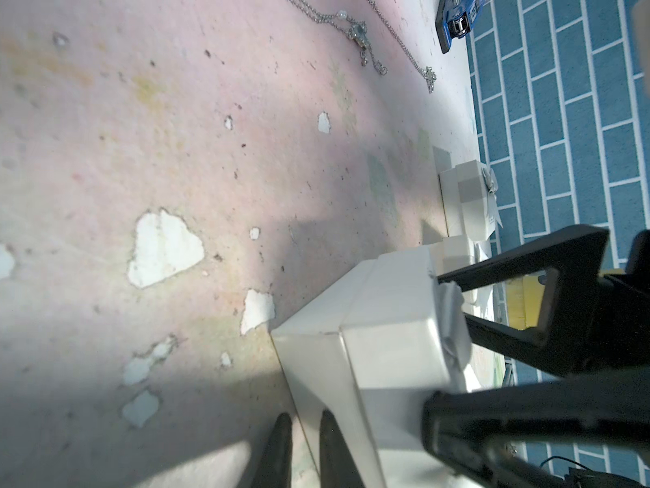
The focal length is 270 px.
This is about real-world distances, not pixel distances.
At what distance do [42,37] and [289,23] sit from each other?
9.6 centimetres

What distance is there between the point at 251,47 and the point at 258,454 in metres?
0.132

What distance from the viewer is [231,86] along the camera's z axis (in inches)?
3.70

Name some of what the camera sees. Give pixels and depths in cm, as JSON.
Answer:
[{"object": "lid", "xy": [387, 322], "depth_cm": 7.5}]

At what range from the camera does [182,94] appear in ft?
0.259

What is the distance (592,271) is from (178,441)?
15.6cm

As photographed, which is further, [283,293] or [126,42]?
[283,293]

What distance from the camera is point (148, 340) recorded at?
62 millimetres

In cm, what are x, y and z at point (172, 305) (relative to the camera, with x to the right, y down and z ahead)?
(-4.0, 1.5, 6.8)

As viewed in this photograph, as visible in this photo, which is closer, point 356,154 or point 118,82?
point 118,82

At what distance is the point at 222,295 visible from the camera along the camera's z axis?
79 mm

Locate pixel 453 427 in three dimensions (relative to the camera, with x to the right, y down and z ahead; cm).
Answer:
(3.2, 4.3, 6.8)

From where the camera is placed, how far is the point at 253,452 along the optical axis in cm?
7.9

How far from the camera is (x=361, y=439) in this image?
3.29 inches

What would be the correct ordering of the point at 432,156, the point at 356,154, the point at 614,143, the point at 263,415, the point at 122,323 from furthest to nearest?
the point at 614,143 → the point at 432,156 → the point at 356,154 → the point at 263,415 → the point at 122,323

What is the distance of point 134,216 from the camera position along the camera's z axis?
0.064 meters

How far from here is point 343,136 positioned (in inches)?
5.91

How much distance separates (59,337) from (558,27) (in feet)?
2.576
